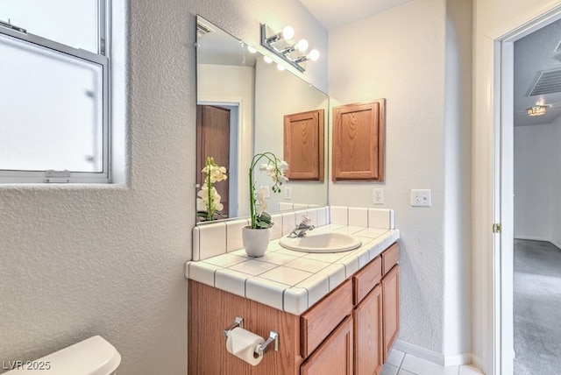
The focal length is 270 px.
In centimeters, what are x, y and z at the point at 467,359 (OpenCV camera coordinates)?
(121, 111, 172)

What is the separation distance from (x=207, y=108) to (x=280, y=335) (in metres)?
0.96

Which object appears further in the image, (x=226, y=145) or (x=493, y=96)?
(x=493, y=96)

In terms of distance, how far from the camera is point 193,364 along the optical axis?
1085 mm

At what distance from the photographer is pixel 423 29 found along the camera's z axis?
176 cm

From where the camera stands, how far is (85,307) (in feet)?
2.63

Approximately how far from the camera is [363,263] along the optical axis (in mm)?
1239

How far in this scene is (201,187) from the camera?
117 centimetres

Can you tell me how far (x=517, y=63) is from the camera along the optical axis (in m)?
2.44

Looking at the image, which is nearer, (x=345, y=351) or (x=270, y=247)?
(x=345, y=351)

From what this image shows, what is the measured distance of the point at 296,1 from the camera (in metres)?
1.78

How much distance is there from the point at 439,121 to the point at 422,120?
102 mm

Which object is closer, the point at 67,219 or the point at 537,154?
the point at 67,219

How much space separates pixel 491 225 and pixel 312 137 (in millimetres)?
1244

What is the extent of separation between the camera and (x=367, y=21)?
197 cm

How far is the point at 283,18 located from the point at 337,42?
640mm

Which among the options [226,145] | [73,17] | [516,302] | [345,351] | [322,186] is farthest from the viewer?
[516,302]

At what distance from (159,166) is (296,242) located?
817mm

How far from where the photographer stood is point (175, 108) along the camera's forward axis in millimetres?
1059

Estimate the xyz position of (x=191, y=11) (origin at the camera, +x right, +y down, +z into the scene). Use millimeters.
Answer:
(-371, -733, 1110)

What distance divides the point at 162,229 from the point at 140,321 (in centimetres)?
32

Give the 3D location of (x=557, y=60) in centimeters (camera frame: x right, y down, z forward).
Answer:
(242, -111, 233)

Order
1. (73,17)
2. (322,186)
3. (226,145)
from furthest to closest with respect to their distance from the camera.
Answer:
(322,186), (226,145), (73,17)
